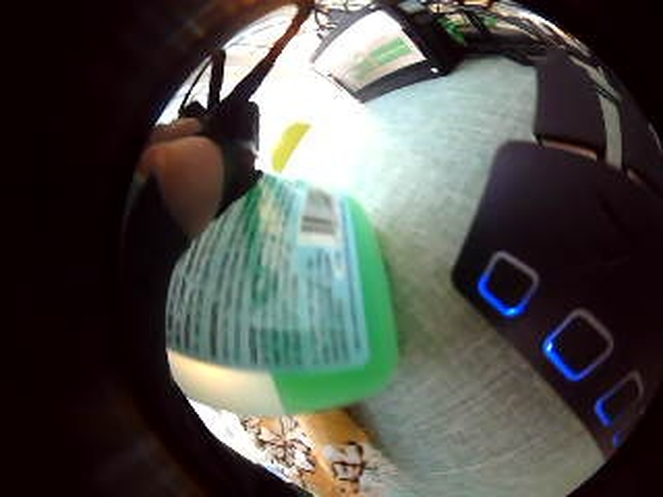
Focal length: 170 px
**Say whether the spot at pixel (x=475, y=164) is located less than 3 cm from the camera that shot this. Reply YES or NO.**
NO.

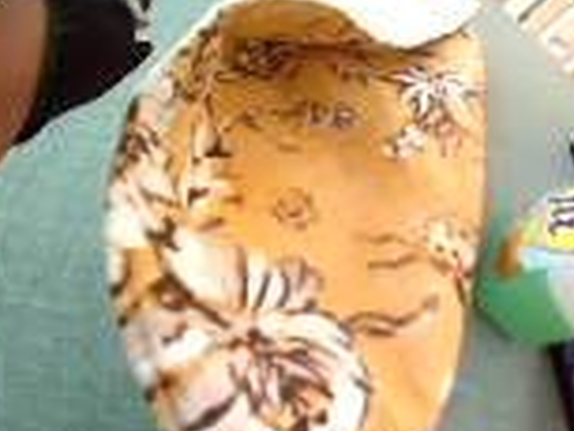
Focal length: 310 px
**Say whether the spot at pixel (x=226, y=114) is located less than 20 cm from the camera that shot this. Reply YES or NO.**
YES.

